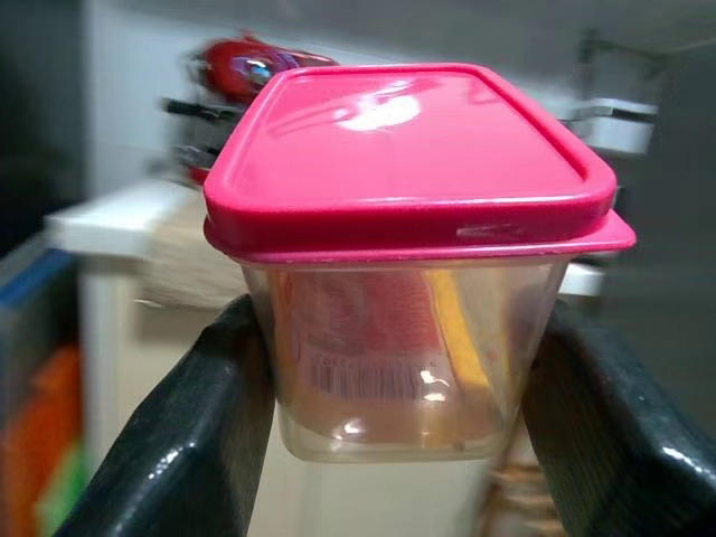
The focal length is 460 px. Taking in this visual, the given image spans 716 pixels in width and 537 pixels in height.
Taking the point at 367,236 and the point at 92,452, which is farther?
the point at 92,452

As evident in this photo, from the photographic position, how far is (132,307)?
547mm

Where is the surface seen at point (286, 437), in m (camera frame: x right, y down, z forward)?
(-0.016, 0.038, 0.101)

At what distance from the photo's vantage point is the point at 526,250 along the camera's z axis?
6.3 centimetres

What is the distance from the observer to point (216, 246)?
65 mm

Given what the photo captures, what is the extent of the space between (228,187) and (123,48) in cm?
103.4

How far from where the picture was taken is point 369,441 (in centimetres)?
9.9

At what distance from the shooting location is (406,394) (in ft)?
0.297

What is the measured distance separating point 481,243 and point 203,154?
0.871 metres

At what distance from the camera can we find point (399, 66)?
12.5 cm

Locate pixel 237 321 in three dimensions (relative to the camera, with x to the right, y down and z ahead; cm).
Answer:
(-2.2, 1.0, 8.2)

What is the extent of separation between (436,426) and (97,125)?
1050mm

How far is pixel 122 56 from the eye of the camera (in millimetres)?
902

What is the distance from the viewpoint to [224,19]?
0.915 meters

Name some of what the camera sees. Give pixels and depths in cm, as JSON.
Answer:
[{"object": "pink lid", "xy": [407, 256], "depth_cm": 6.2}]

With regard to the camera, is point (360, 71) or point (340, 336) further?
point (360, 71)

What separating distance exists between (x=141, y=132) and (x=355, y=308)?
1027 mm

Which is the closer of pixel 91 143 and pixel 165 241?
pixel 165 241
